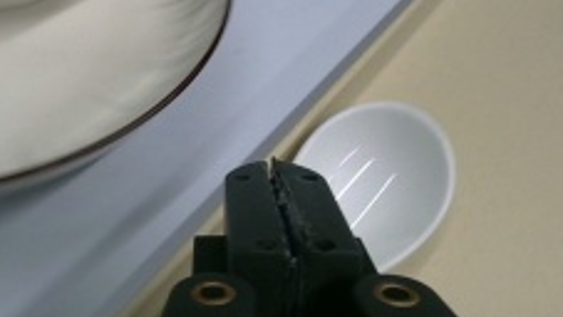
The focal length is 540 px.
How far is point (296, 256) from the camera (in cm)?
7.5
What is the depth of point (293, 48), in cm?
21.2
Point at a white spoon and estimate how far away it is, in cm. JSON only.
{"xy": [378, 149], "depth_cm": 17.8}
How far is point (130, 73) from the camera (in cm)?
17.0
